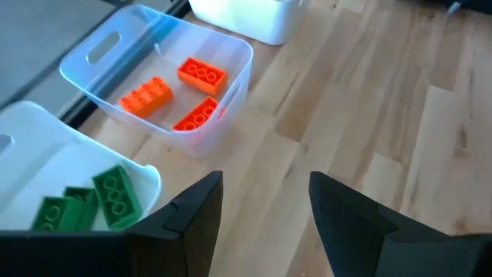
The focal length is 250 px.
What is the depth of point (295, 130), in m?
0.328
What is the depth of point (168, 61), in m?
0.390
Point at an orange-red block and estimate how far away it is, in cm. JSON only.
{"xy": [195, 118], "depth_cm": 30.9}
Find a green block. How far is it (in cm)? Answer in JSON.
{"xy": [117, 197], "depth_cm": 27.5}
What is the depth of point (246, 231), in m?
0.271
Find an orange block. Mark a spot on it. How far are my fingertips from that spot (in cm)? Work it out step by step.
Where the fingertips would meet: at (270, 184), depth ≈ 11.0 cm
Orange block: at (147, 98), depth ≈ 33.0 cm
Ahead = object depth − fingertip depth = 33.0 − 11.0 = 22.0 cm
Right of the fingertips ≈ -14.3 cm
Down from the fingertips ≈ -7.5 cm
Straight-line distance = √(ahead² + right² + down²) = √(22.0² + (-14.3)² + (-7.5)²) = 27.3 cm
